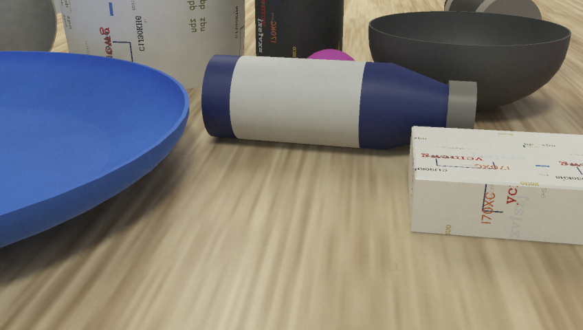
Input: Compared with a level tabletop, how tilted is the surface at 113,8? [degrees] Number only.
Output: 88
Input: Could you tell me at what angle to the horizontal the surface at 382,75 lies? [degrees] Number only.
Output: 31
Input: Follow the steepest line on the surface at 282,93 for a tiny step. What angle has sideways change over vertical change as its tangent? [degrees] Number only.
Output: 25
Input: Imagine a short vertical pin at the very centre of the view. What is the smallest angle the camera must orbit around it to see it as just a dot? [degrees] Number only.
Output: 67
